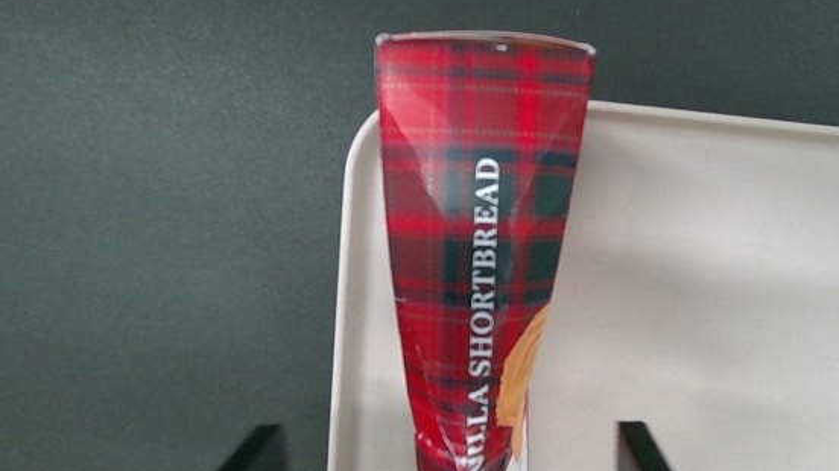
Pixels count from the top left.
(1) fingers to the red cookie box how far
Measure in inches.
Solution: 2.5 in
